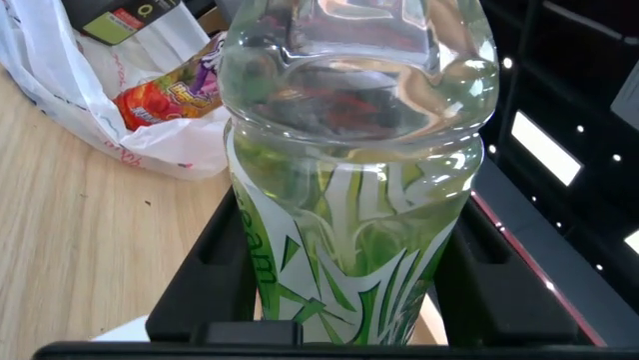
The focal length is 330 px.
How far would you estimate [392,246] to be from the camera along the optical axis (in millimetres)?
75

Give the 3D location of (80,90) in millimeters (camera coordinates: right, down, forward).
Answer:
(-163, -62, 221)

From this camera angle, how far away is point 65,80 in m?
0.221

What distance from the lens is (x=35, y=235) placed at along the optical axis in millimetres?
177

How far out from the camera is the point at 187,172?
0.333m

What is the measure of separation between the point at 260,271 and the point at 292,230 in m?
0.020

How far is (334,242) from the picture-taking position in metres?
0.075

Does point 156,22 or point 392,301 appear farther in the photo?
point 156,22

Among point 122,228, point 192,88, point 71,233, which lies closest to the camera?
point 71,233

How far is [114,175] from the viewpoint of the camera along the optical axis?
0.264 meters

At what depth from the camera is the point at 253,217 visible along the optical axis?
0.265ft

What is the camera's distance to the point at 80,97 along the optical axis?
0.221m

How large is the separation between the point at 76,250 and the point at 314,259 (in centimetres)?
18.7

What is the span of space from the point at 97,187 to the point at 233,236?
205mm

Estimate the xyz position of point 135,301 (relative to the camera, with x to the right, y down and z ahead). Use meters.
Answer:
(-0.120, 0.080, 0.212)

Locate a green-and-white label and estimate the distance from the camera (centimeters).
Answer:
[339,261], 7.6 centimeters

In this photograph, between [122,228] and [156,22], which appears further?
[156,22]

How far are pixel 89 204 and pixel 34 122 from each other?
6.6 cm
